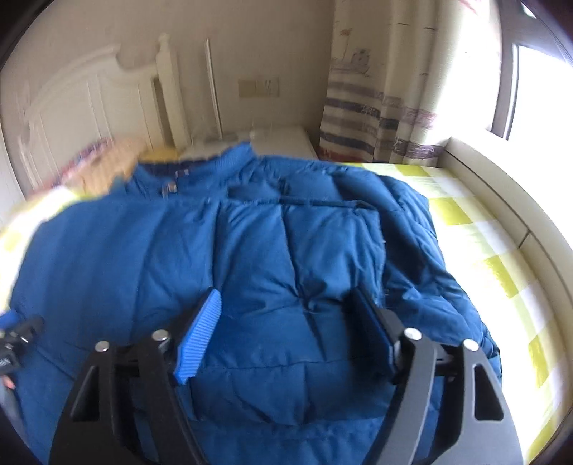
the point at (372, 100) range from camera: 548 mm.
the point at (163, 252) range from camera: 126 mm.
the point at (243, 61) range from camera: 708 mm.
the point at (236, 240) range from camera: 129 mm.
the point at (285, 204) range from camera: 155 mm.
